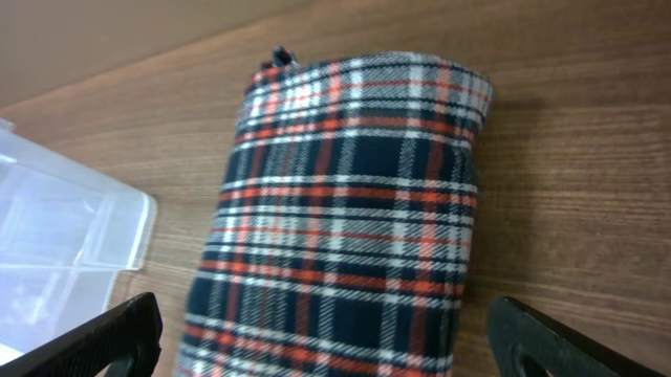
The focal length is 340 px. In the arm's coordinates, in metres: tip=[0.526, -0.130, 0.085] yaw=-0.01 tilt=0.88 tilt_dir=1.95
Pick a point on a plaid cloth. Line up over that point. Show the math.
Plaid cloth: at (327, 291)
Spot straight below the gripper: (386, 314)
Offset right in the image ≈ -0.024 m
Offset up in the image ≈ 0.009 m
Image right, in the arm's axes = (cos(yaw), sin(yaw)) = (cos(-0.01), sin(-0.01)) = (1.000, -0.010)
Image up, in the arm's axes = (-sin(yaw), cos(yaw)) = (0.010, 1.000)
Move = offset right × image right + offset up × image up = -0.024 × (1.000, -0.010) + 0.009 × (0.010, 1.000) = (-0.024, 0.009) m
New position = tip + move = (0.526, -0.130) + (-0.024, 0.009) = (0.502, -0.121) m
Distance to move = √((-0.024)² + 0.009²) = 0.026 m
Lined up to begin with (within 0.02 m)? 0.026 ≥ 0.02, so no
